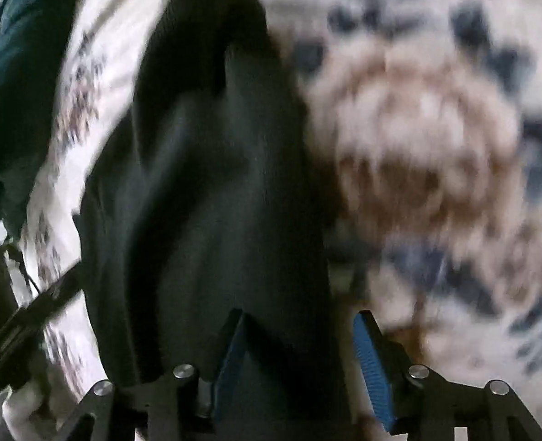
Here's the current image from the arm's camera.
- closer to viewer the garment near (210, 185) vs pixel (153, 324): garment near (210, 185)
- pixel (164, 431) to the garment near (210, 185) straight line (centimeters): 11.7
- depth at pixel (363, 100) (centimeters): 10.9
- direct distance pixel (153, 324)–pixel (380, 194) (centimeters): 17.3
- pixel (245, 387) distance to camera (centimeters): 12.2
